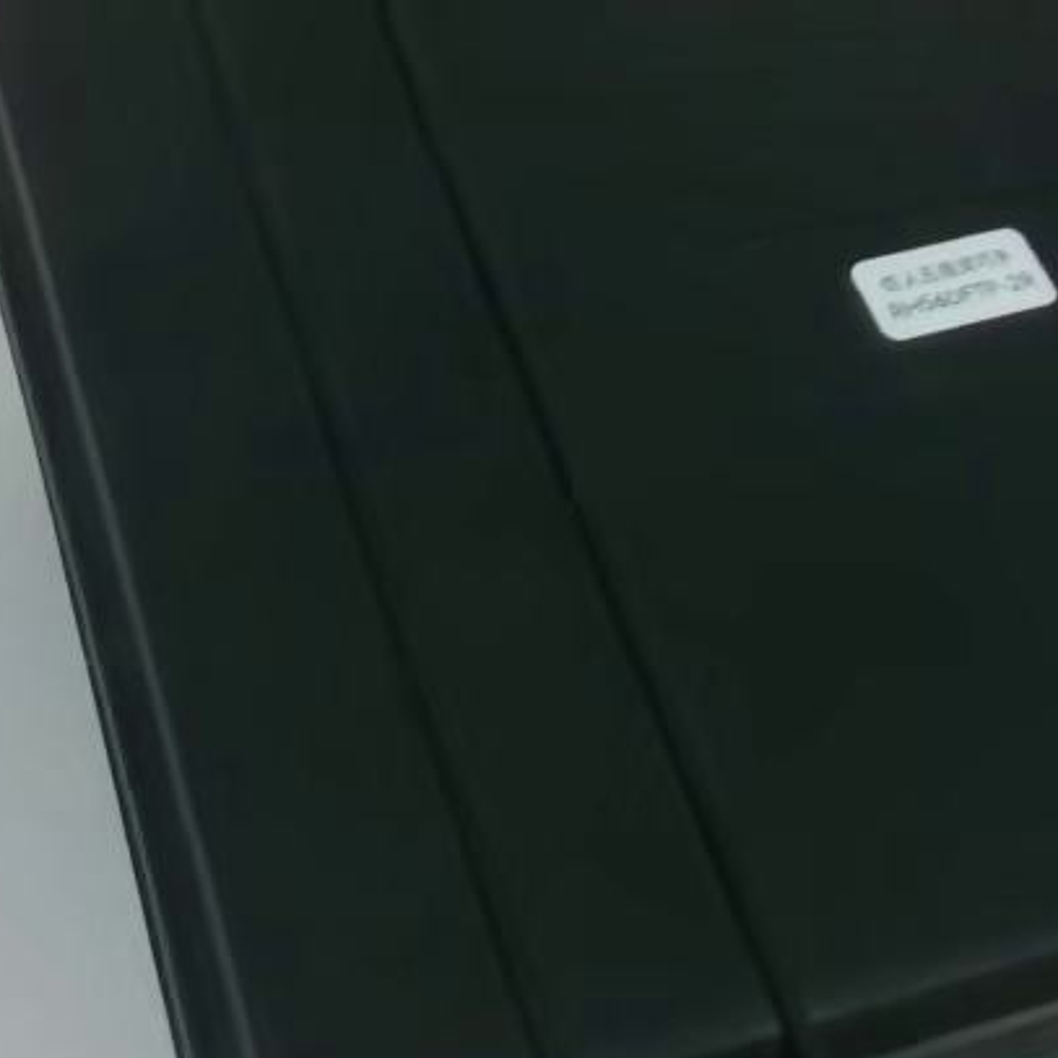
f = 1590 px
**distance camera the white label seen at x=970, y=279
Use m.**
0.242 m from the camera.

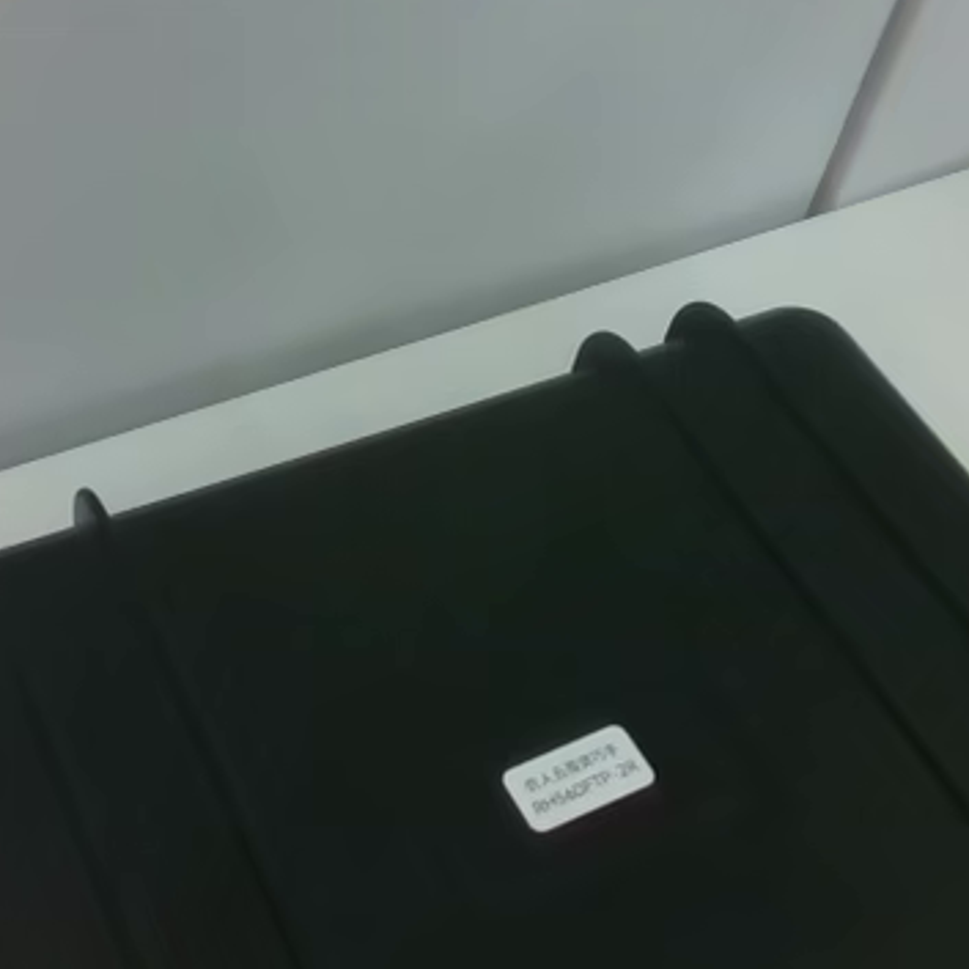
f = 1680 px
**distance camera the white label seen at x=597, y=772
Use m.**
0.346 m from the camera.

